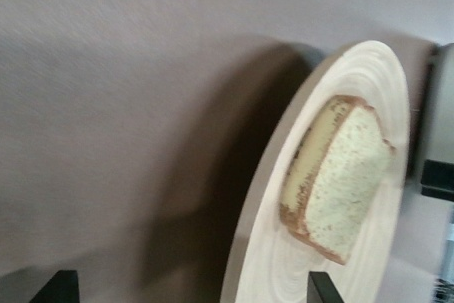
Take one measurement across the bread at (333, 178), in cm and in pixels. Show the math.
True size ≈ 9.5 cm
Opposite edges: (305, 242), (366, 104)
Size in the image = √((366 - 305)² + (242 - 104)²) = 151 px
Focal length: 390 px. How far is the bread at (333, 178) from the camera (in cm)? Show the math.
Depth = focal length × true size / size in the image = 390 × 9.5 / 151 = 24.5 cm
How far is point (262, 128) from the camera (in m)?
0.248
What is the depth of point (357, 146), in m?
0.251
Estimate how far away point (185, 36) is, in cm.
18.2
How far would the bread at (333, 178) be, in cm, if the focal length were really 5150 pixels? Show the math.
Depth = focal length × true size / size in the image = 5150 × 9.5 / 151 = 324.0 cm
